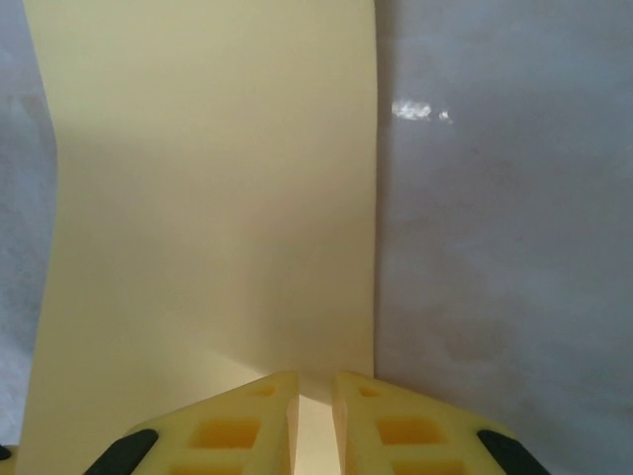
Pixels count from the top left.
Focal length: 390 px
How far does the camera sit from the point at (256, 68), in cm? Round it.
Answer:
7 cm
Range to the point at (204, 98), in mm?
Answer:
82 mm
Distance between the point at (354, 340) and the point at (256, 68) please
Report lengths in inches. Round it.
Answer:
2 in
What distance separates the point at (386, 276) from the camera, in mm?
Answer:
77 mm
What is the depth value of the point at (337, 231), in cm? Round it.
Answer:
8 cm
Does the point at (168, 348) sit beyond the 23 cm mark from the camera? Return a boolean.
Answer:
false
